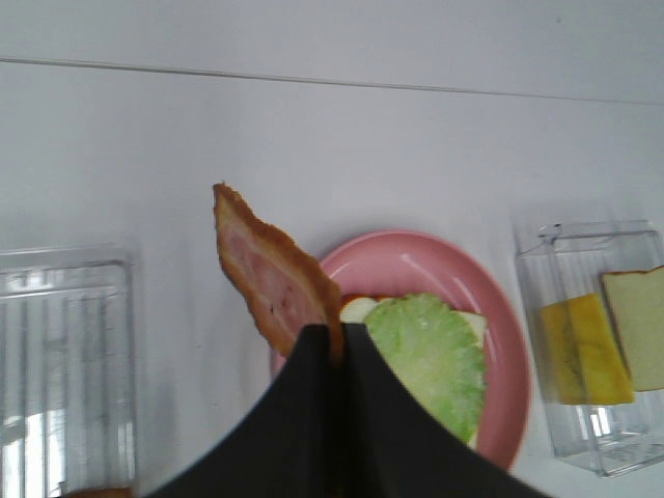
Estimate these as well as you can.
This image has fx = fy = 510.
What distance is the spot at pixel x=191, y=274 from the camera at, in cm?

36.0 centimetres.

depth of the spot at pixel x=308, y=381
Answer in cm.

9.0 centimetres.

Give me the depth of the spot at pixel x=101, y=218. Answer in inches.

13.7 inches.

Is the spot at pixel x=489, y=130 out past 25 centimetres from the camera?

Yes.

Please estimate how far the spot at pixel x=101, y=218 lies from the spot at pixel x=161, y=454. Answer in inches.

6.2 inches.

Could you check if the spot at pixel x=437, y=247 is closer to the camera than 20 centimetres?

No.

